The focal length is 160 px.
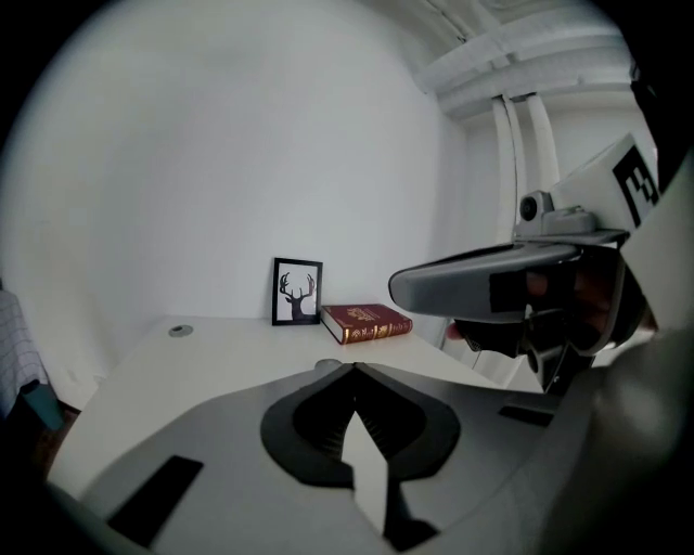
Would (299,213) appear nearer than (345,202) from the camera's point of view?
Yes

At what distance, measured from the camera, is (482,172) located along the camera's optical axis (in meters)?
0.722

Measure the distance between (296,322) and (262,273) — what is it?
0.595ft

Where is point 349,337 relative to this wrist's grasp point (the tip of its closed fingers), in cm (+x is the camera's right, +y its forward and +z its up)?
(-0.6, 31.0, -10.3)

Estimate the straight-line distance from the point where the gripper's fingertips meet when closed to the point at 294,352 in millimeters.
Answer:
301

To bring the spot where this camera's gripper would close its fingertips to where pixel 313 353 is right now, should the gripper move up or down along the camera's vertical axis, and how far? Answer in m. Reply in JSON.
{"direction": "down", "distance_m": 0.124}

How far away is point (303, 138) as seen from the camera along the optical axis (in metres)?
0.408

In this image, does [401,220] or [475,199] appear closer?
[401,220]

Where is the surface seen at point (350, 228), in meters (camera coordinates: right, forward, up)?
(0.006, 0.551, 0.177)

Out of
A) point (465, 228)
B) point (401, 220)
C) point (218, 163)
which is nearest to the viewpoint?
point (218, 163)

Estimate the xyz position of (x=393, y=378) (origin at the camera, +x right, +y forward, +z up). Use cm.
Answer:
(2.5, 8.2, -5.6)

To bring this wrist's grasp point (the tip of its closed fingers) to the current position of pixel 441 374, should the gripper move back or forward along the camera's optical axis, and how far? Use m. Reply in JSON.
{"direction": "forward", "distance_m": 0.225}

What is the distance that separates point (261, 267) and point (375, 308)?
0.422 meters

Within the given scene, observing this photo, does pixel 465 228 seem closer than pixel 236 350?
No

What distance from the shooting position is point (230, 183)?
358 mm

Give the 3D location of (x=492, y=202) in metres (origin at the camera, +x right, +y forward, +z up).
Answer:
(0.819, 0.700, 0.440)

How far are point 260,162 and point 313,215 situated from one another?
8.95 inches

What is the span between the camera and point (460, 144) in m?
0.717

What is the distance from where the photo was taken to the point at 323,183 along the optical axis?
47.5 cm

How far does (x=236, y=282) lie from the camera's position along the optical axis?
0.428 m

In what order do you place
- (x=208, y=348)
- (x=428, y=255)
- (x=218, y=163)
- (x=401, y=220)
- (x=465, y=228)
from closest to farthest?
(x=208, y=348) → (x=218, y=163) → (x=401, y=220) → (x=428, y=255) → (x=465, y=228)

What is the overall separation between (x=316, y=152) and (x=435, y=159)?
0.611 metres

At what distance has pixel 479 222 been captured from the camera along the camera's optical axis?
2.537 ft

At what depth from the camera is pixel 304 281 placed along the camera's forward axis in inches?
19.73

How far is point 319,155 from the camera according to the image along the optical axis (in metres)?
0.445

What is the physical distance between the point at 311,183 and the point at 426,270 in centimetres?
49.8

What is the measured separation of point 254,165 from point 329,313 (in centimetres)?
49.7
